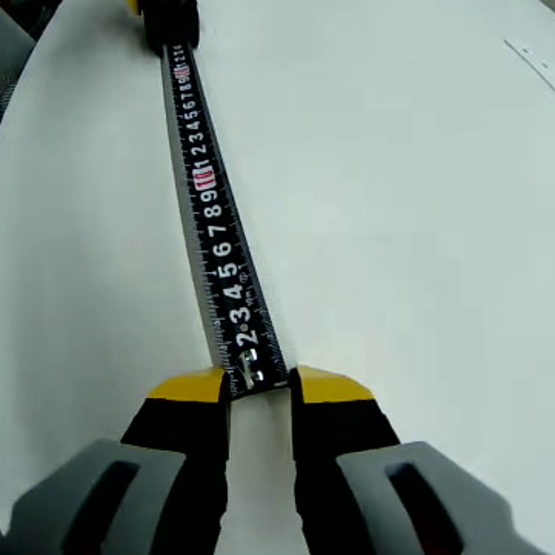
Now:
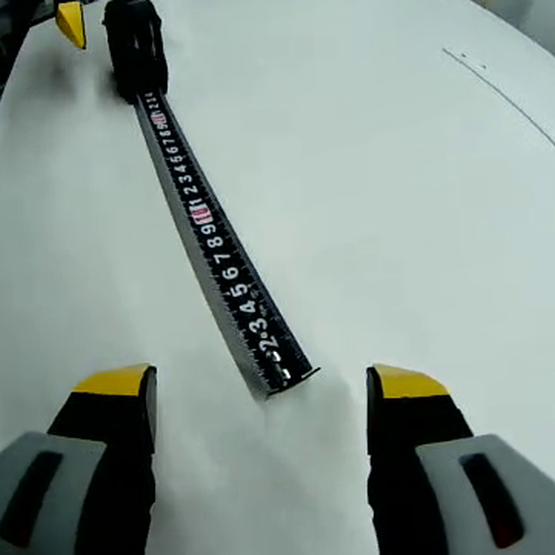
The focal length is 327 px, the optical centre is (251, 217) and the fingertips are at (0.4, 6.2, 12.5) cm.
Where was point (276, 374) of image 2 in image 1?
[244, 376]
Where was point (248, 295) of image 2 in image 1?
[236, 278]
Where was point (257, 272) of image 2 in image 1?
[250, 252]
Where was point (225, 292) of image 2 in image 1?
[210, 271]
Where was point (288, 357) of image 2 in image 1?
[264, 358]
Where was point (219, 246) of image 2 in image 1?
[216, 217]
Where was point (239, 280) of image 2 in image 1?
[229, 259]
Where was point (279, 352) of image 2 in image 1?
[256, 350]
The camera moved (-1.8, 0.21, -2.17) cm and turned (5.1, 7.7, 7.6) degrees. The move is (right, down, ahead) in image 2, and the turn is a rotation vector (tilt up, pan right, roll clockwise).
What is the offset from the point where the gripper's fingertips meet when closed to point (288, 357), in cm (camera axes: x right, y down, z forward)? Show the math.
Match in image 1: (264, 358)
Lens distortion: small
Without the rotation = (264, 358) rotated by (-5.1, -7.7, -7.6) degrees = (241, 394)
Parallax in x = 241 - 288 = -47 px
Pixels from centre = 241 - 251 = -10 px
Depth = (focal length * move right - pixels from centre * move ahead) / parallax = (327 * (-1.8) - (-10) * (-2.17)) / (-47) = (-588.6 - 21.7) / (-47) = -610.3 / (-47) = 13.0 cm
Right of the camera: about 1.6 cm
Down from the camera: about 6.0 cm
Offset = (right, down, depth) - fingertips = (1.6, 6.0, 13.0) - (0.4, 6.2, 12.5) = (1.2, -0.2, 0.5) cm
If I closed now, would that point be between the fingertips? yes
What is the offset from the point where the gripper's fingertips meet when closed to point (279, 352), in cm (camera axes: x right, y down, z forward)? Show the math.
Match in image 1: (256, 350)
Lens distortion: small
Without the rotation = (256, 350) rotated by (-5.1, -7.7, -7.6) degrees = (232, 387)
Parallax in x = 232 - 279 = -47 px
Pixels from centre = 232 - 251 = -19 px
Depth = (focal length * move right - pixels from centre * move ahead) / parallax = (327 * (-1.8) - (-19) * (-2.17)) / (-47) = (-588.6 - 41.23) / (-47) = -629.83 / (-47) = 13.4 cm
Right of the camera: about 1.2 cm
Down from the camera: about 5.9 cm
Offset = (right, down, depth) - fingertips = (1.2, 5.9, 13.4) - (0.4, 6.2, 12.5) = (0.8, -0.3, 0.9) cm
If I closed now, would that point be between the fingertips? maybe
